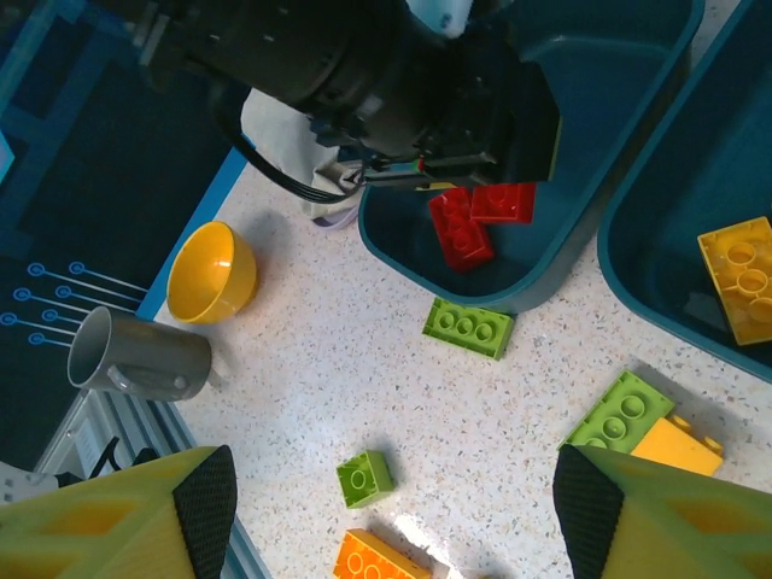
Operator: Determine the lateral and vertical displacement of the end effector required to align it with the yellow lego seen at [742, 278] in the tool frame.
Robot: The alignment correction needed for the yellow lego seen at [742, 278] in the tool frame is 18.3 centimetres to the right and 2.8 centimetres down.
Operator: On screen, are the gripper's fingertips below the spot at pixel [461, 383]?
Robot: Yes.
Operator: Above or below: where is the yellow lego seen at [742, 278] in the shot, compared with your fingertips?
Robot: In the shot, the yellow lego seen at [742, 278] is above the fingertips.
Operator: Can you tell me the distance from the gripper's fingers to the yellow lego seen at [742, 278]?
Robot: The fingertips are 24.2 centimetres from the yellow lego seen at [742, 278].
